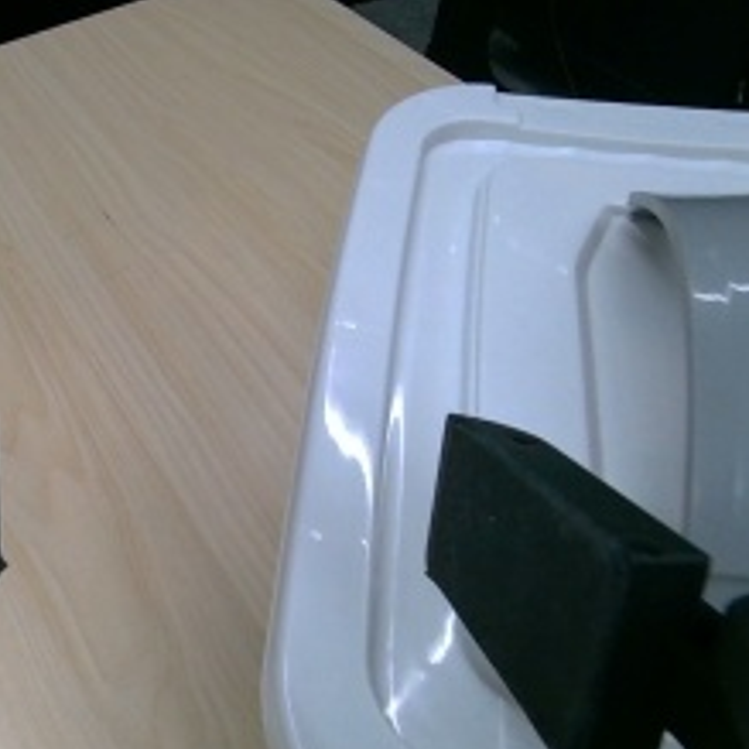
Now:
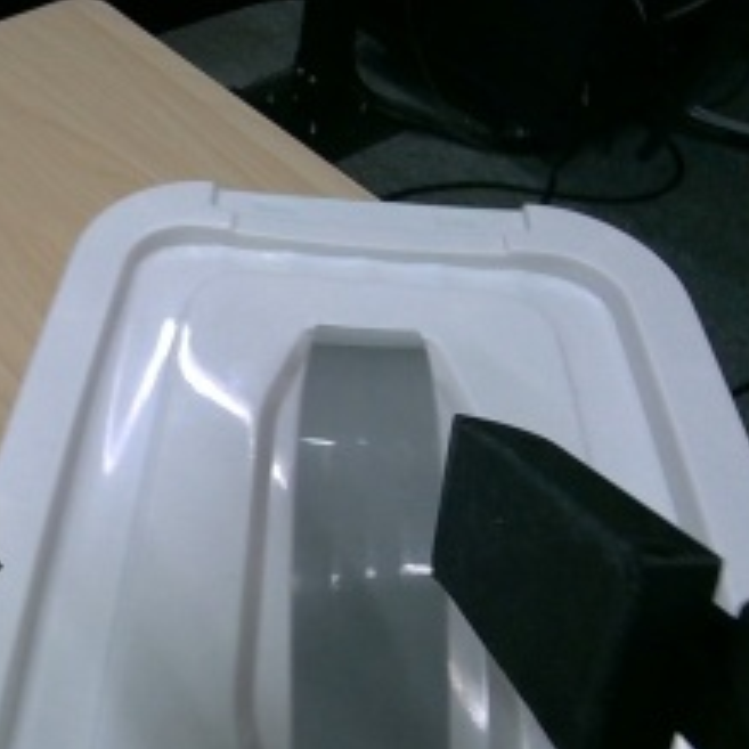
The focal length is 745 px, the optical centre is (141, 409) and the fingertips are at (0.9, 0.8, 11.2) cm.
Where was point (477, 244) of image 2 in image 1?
out of view
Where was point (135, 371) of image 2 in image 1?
[438, 240]
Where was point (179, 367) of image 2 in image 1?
[479, 240]
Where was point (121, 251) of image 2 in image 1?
[416, 140]
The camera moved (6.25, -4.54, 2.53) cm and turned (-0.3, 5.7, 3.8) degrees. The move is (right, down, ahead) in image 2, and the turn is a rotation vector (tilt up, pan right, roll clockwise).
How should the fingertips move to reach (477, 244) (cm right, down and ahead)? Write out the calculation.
In image 1: out of view, so can't triangulate
Depth by eye: about 21.0 cm
Right of the camera = (x - centre x) * depth / focal length = (477 - 141) * 21.0 / 745 = 9.5 cm
Down from the camera = (y - centre y) * depth / focal length = (244 - 409) * 21.0 / 745 = -4.7 cm
Offset = (right, down, depth) - fingertips = (9.5, -4.7, 21.0) - (0.9, 0.8, 11.2) = (8.6, -5.5, 9.8) cm
Between the fingers? no
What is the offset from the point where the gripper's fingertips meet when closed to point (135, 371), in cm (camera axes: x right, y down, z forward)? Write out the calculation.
In image 1: (438, 240)
Lens distortion: small
Corrected for the turn = (438, 240) rotated by (0.3, -5.7, -3.8) degrees = (344, 225)
Parallax in x = 344 - 135 = 209 px
Pixels from centre = 344 - 141 = 203 px
Depth = (focal length * move right - pixels from centre * move ahead) / parallax = (745 * 6.25 - 203 * 2.53) / 209 = (4656.25 - 513.59) / 209 = 4142.66 / 209 = 19.8 cm
Right of the camera = (x - centre x) * depth / focal length = (135 - 141) * 19.8 / 745 = -0.2 cm
Down from the camera = (y - centre y) * depth / focal length = (371 - 409) * 19.8 / 745 = -1.0 cm
Offset = (right, down, depth) - fingertips = (-0.2, -1.0, 19.8) - (0.9, 0.8, 11.2) = (-1.1, -1.8, 8.6) cm
Between the fingers? no
